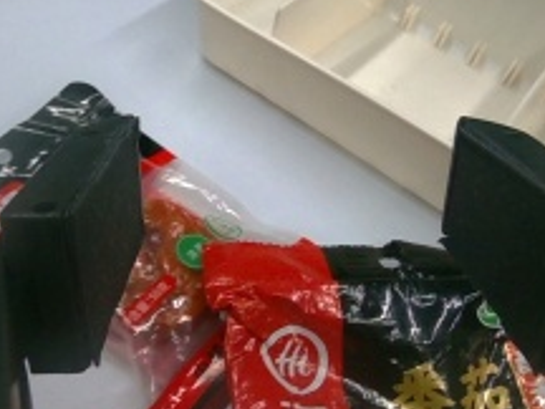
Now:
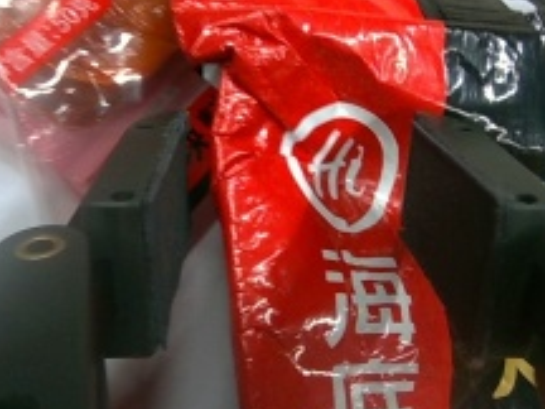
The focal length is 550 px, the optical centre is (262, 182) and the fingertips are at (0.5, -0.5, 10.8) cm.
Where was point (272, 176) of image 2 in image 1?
[255, 365]
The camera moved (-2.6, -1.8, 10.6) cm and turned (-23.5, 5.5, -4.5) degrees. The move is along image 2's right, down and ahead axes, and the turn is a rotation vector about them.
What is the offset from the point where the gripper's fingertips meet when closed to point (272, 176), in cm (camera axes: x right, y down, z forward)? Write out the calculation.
In image 1: (255, 365)
Lens distortion: small
Corrected for the turn = (255, 365) rotated by (23.5, -5.5, 4.5) degrees = (198, 130)
Shift in x = 198 - 272 = -74 px
Pixels from centre = 198 - 262 = -64 px
Depth = (focal length * move right - pixels from centre * move ahead) / shift = (550 * (-2.6) - (-64) * 10.6) / (-74) = (-1430 - (-678.4)) / (-74) = -751.6 / (-74) = 10.2 cm
Right of the camera = (x - centre x) * depth / focal length = (272 - 262) * 10.2 / 550 = 0.2 cm
Down from the camera = (y - centre y) * depth / focal length = (176 - 182) * 10.2 / 550 = -0.1 cm
From the fingertips = (right, down, depth) - fingertips = (0.2, -0.1, 10.2) - (0.5, -0.5, 10.8) = (-0.3, 0.4, -0.6) cm
Is that point where the fingertips would close? yes
